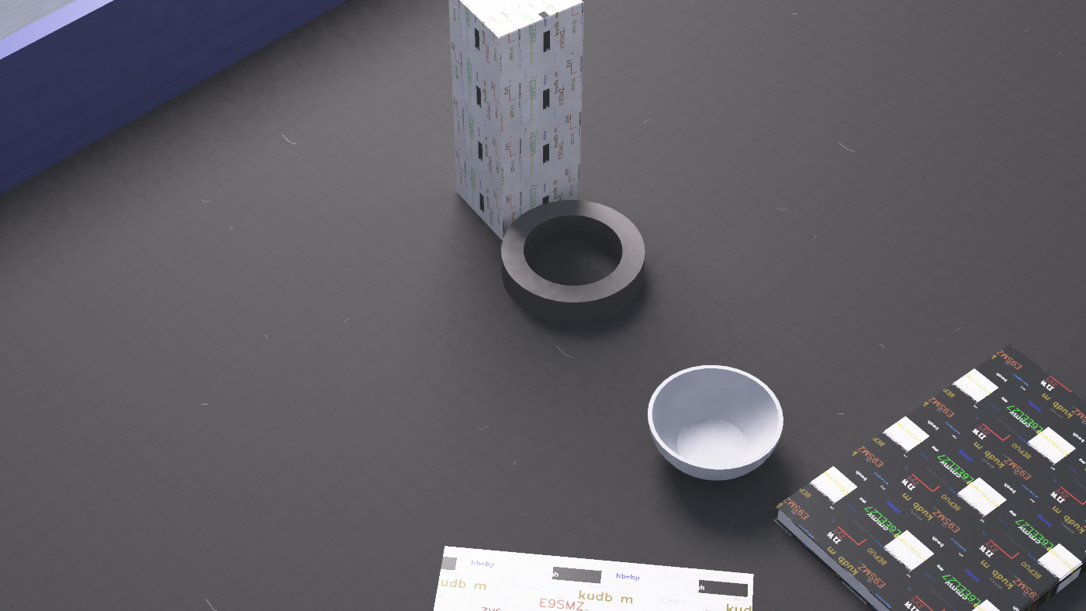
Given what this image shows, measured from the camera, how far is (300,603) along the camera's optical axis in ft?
4.18

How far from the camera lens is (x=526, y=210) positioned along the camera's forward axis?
4.914ft

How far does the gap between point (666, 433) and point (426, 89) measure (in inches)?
16.84

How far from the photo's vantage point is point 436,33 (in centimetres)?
168.2

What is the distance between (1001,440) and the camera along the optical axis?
1351mm

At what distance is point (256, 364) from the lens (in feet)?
4.65

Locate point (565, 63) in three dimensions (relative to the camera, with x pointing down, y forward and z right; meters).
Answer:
(-0.178, 1.415, 0.017)

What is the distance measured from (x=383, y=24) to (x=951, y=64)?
0.50 metres

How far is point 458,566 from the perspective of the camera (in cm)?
129.5

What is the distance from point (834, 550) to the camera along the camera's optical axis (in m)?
1.29

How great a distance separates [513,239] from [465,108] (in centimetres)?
10.7

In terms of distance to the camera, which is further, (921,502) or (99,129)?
(99,129)

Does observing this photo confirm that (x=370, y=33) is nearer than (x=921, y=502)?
No

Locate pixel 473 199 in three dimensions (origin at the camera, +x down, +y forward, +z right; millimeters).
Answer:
(-84, 1521, -55)

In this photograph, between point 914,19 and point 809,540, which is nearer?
point 809,540

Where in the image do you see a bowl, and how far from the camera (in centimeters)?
[714,422], 137.7 centimeters

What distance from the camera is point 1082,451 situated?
134.4 centimetres

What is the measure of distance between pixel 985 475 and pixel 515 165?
41.7 centimetres
